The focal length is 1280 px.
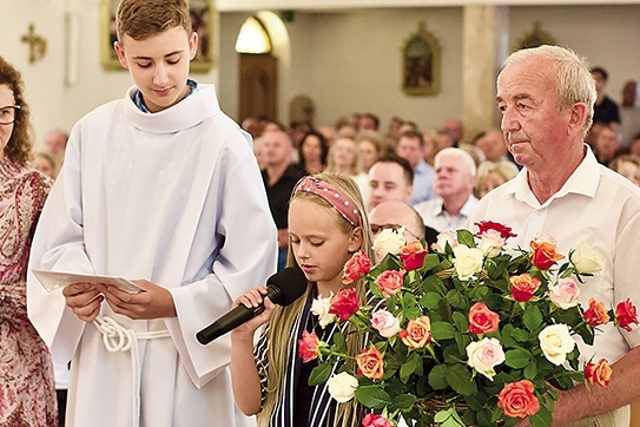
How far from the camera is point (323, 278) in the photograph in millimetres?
3298

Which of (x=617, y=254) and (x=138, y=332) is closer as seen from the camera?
(x=617, y=254)

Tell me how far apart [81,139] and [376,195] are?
4347 mm

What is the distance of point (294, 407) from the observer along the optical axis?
10.9 feet

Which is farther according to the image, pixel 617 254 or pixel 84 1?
pixel 84 1

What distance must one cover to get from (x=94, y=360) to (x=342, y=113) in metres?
20.5

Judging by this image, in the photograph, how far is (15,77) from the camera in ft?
13.4

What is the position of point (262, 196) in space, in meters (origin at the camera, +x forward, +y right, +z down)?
(3.58, -0.16, -0.05)

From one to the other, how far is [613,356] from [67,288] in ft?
4.67

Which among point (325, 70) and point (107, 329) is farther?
point (325, 70)

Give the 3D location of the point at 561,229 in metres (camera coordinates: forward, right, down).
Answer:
(3.02, 0.57, 0.04)

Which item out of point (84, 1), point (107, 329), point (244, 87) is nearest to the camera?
point (107, 329)

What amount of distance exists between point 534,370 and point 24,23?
1360cm

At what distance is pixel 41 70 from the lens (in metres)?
15.8

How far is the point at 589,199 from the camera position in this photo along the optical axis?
3007 millimetres

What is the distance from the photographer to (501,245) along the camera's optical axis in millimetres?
2745

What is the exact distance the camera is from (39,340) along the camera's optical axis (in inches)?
156

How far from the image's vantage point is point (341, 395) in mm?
2712

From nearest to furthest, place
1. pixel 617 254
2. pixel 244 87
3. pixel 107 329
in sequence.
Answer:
pixel 617 254, pixel 107 329, pixel 244 87

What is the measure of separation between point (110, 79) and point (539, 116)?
14301mm

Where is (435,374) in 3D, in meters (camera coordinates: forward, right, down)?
(2.61, 0.24, 0.33)

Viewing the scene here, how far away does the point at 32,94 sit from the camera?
1557cm

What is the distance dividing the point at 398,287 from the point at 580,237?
1.71ft
